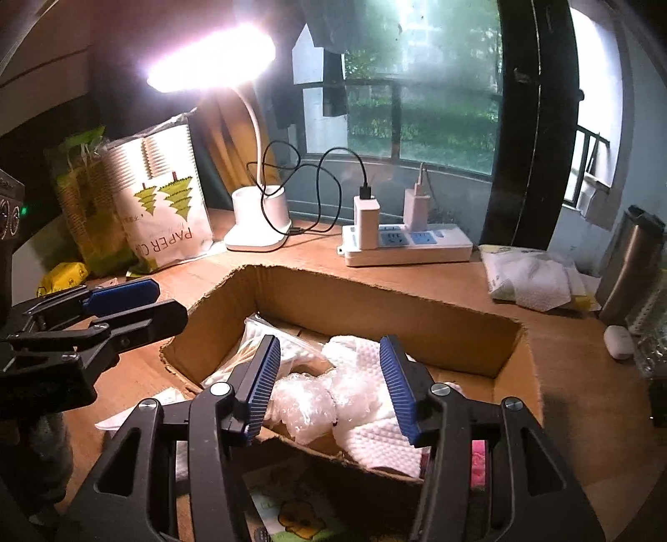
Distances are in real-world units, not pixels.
The Euclidean distance from the spot at pixel [449, 237] to the spot at pixel [478, 341] measures 20.8 cm.
The distance from the spot at pixel [312, 336] to the spot at pixel [430, 351] is 11.3 cm.
Out of the spot at pixel [430, 351] and the spot at pixel [293, 381], closest to the camera is the spot at pixel [293, 381].
The range from the camera to the spot at pixel [285, 67] is 37.9 cm.
The spot at pixel [449, 237] is at a depth of 34.8 cm.
The photo places the spot at pixel [478, 341] at a depth of 18.0 cm.
From the camera, the spot at pixel [535, 207] is more distant than the spot at pixel [312, 336] by 9.6 cm.
